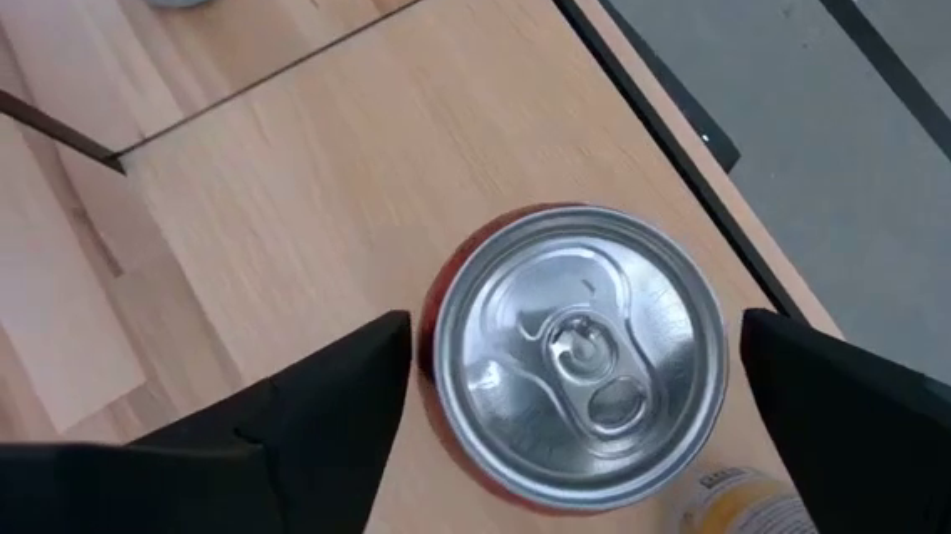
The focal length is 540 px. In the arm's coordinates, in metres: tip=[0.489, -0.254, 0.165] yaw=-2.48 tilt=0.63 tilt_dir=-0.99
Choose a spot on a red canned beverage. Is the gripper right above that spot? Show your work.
Red canned beverage: at (578, 352)
Going straight down, the gripper lands at: (583, 326)
Gap right in the image: about -0.001 m
Gap up in the image: about -0.005 m
Image right, in the arm's axes = (cos(yaw), sin(yaw)) = (cos(-2.48), sin(-2.48)) = (-0.789, -0.614)
Image up, in the arm's axes = (-sin(yaw), cos(yaw)) = (0.614, -0.789)
Move = gap right * image right + gap up * image up = -0.001 * (-0.789, -0.614) + (-0.005) * (0.614, -0.789) = (-0.002, 0.005) m
Goal = tip + move = (0.489, -0.254) + (-0.002, 0.005) = (0.487, -0.249) m
Length of the move = sqrt((-0.002)^2 + 0.005^2) = 0.005 m
Lined up (within 0.02 m)? 0.005 < 0.02, so yes
